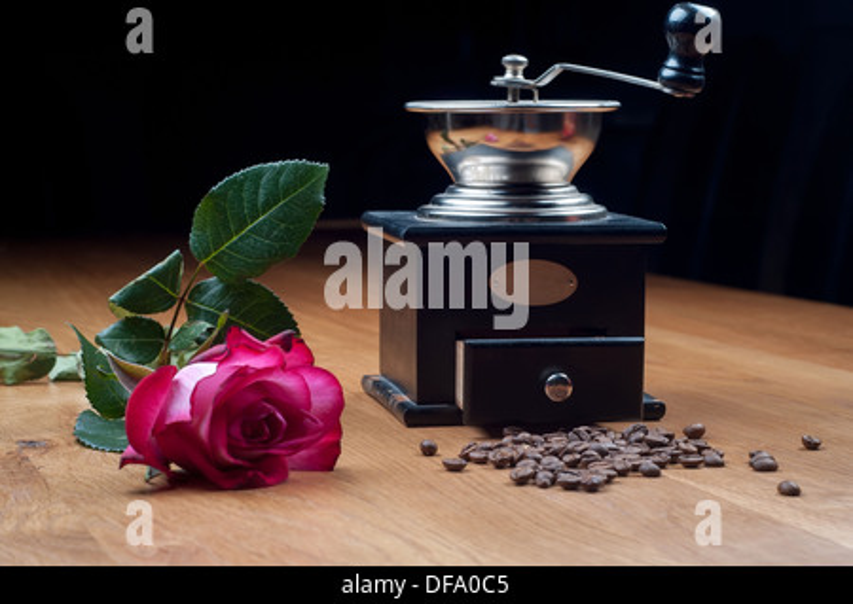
Q: Jaw opening for the rose bloom at pixel (237, 413)?
A: 90 mm
Q: Compare the depth of the rose bloom at pixel (237, 413) and the grinder drawer at pixel (548, 381). Which is farther?
A: the grinder drawer
Q: What length does the green leaf at pixel (256, 218) have?
A: 70 mm
Q: Does the green leaf at pixel (256, 218) surpass 20 mm in width? Reply YES or NO.
A: YES
Q: How far does the green leaf at pixel (256, 218) sit from the oval metal nameplate at pixel (537, 283)?
A: 166 mm
Q: Before I go further, how long is the oval metal nameplate at pixel (537, 283)?
A: 43 mm
